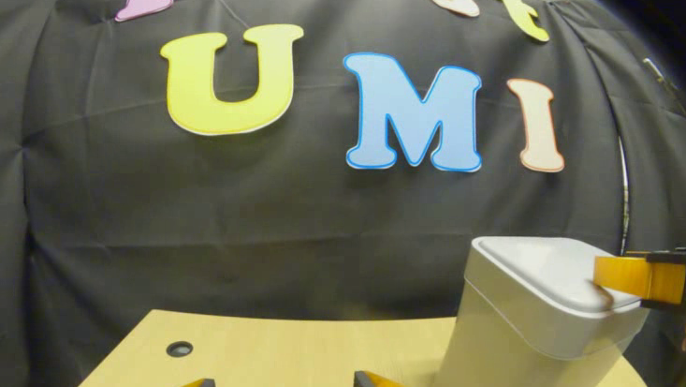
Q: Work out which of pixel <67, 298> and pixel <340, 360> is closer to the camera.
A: Pixel <340, 360> is nearer the lens.
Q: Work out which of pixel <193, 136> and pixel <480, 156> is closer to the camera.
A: Pixel <193, 136> is nearer the lens.
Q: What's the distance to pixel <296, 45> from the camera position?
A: 57.1 cm.
